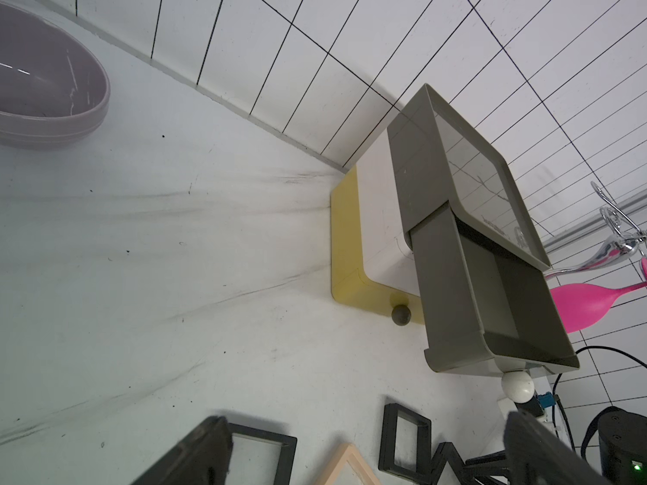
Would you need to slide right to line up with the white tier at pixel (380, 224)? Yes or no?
yes

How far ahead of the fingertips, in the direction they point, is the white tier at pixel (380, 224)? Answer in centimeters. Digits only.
26.6

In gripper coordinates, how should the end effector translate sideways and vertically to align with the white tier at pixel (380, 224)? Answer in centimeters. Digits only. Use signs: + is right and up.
(2.7, -3.3)

